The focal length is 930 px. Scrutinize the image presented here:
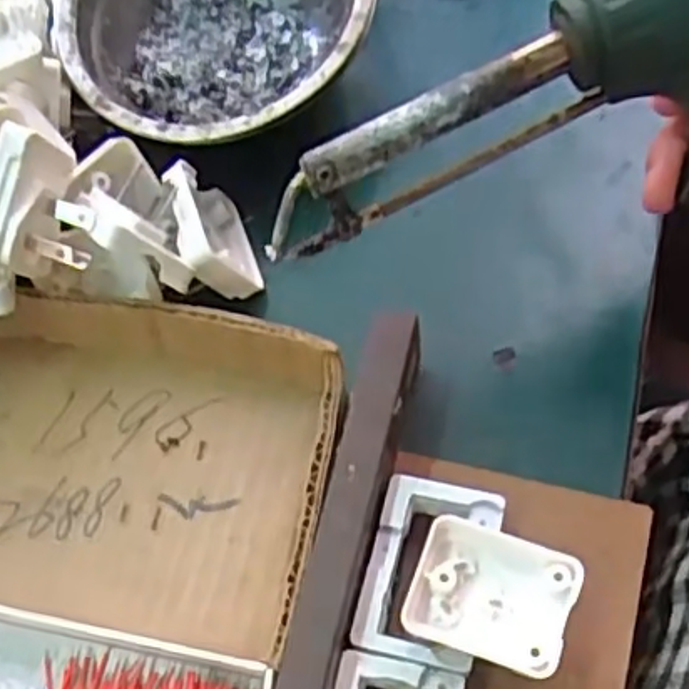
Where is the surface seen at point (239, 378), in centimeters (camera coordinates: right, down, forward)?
(-3.9, 1.4, 35.0)

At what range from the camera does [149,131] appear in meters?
0.376

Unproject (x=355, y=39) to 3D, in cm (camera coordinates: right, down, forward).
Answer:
(0.4, -11.5, 37.9)

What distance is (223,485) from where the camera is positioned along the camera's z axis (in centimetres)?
32.9

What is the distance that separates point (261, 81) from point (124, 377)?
0.468 ft

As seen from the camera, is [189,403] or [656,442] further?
[656,442]

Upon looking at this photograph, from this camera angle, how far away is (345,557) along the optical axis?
11.29 inches

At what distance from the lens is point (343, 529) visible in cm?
29.1

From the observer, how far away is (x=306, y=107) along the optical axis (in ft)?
1.223

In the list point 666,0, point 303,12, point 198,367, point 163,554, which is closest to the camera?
point 666,0

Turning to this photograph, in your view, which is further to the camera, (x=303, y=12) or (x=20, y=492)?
(x=303, y=12)

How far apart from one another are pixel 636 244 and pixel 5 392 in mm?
252

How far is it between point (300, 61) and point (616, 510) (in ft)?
0.759

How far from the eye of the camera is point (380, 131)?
0.947ft

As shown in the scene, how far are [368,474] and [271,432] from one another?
0.171ft

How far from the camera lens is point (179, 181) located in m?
0.364

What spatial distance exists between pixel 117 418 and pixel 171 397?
2.2 cm

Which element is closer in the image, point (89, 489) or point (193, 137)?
point (89, 489)

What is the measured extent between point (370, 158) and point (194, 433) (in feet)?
0.393

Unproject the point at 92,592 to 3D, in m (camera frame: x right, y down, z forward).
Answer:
(-0.087, 0.085, 0.309)

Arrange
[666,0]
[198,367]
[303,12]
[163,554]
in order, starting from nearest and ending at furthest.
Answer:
[666,0] → [163,554] → [198,367] → [303,12]

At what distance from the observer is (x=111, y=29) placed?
1.370ft

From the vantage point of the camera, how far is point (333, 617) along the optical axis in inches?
10.98
